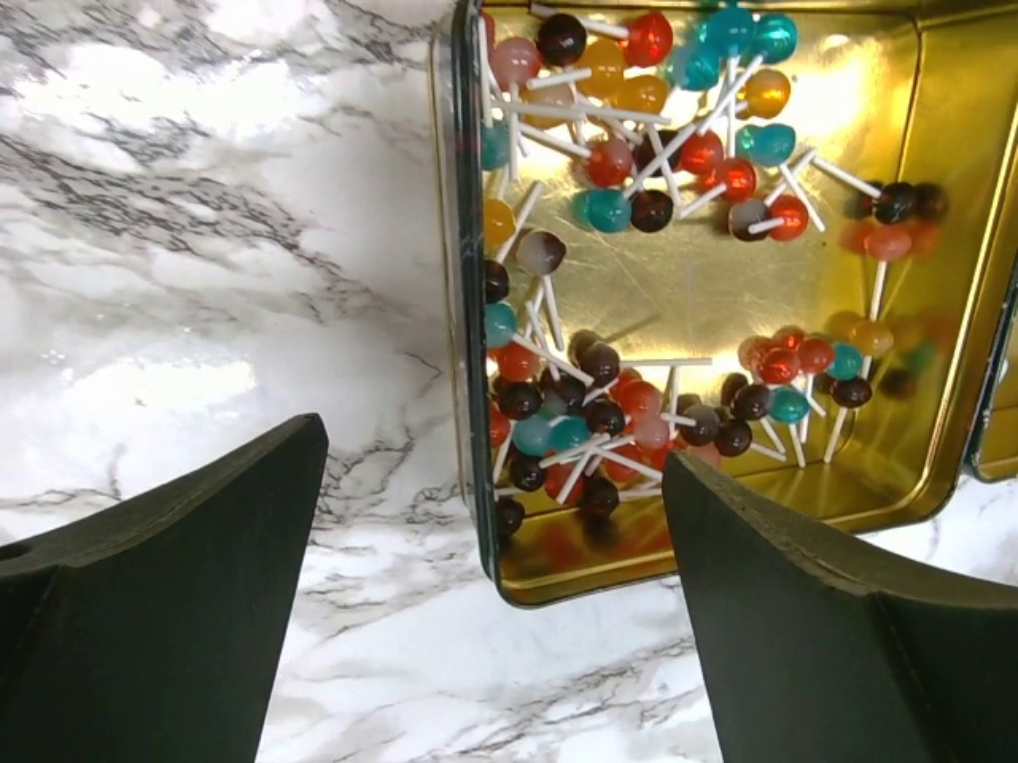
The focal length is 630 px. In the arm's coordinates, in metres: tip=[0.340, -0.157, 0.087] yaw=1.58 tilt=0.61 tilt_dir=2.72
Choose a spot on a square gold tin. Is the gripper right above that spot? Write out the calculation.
Square gold tin: pixel (907, 86)
Spot straight below the gripper: (466, 432)
Error right in the picture ≈ 0.165 m
Error up in the picture ≈ 0.095 m
Picture right, in the arm's axes = (cos(yaw), sin(yaw)) = (cos(1.58), sin(1.58)) = (-0.009, 1.000)
Picture up, in the arm's axes = (-sin(yaw), cos(yaw)) = (-1.000, -0.009)
Move = error right × picture right + error up × picture up = 0.165 × (-0.009, 1.000) + 0.095 × (-1.000, -0.009) = (-0.096, 0.164) m
Target = tip + move = (0.340, -0.157) + (-0.096, 0.164) = (0.244, 0.007) m
Length of the move = √((-0.096)² + 0.164²) = 0.190 m
Lined up (within 0.02 m)? 0.190 ≥ 0.02, so no
